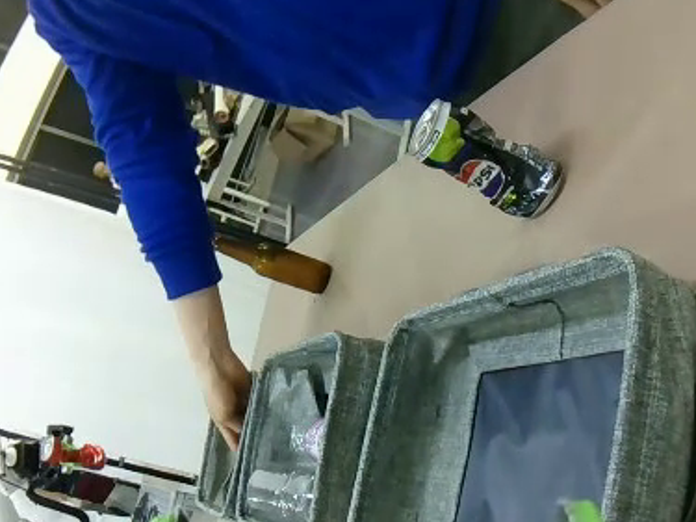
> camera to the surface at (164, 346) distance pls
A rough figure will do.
roughly 2.2m
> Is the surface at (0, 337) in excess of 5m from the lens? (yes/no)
no
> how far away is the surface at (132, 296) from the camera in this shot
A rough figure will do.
roughly 2.3m
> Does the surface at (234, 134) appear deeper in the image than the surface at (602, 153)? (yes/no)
yes
